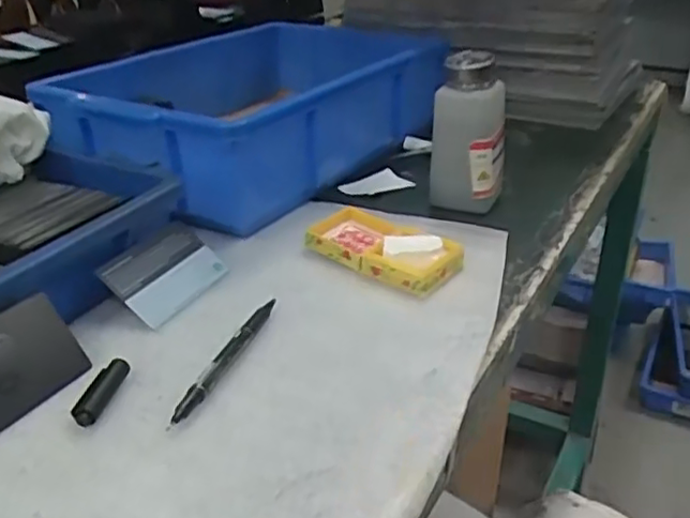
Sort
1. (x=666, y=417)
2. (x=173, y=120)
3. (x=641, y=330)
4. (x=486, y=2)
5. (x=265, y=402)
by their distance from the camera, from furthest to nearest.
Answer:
(x=641, y=330) > (x=666, y=417) > (x=486, y=2) > (x=173, y=120) > (x=265, y=402)

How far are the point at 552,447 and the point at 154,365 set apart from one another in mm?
996

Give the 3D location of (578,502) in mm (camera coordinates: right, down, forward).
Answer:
(170, 177, 507)

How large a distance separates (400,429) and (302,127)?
0.912 ft

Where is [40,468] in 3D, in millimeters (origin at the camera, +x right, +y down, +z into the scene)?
(-150, 103, 343)

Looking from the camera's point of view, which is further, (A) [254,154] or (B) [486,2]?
(B) [486,2]

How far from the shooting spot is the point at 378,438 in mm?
359

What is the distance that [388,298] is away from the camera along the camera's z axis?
47.1 centimetres

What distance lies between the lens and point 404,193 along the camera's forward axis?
62.3 centimetres

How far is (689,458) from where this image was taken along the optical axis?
1.318 metres

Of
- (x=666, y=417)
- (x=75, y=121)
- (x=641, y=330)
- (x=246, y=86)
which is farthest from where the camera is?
(x=641, y=330)

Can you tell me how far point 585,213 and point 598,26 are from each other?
212mm

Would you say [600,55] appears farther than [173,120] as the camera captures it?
Yes

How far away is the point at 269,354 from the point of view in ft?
1.373

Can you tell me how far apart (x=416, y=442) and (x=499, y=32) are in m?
0.493

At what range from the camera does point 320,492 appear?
1.069ft

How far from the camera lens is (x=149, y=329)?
0.435 m

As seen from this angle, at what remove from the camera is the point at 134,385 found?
1.287ft

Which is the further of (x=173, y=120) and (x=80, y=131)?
(x=80, y=131)

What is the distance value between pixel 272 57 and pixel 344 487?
0.551m

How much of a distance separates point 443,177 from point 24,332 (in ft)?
1.084

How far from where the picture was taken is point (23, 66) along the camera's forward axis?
26.06 inches

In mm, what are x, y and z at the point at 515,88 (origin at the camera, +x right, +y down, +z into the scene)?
(187, -187, 761)
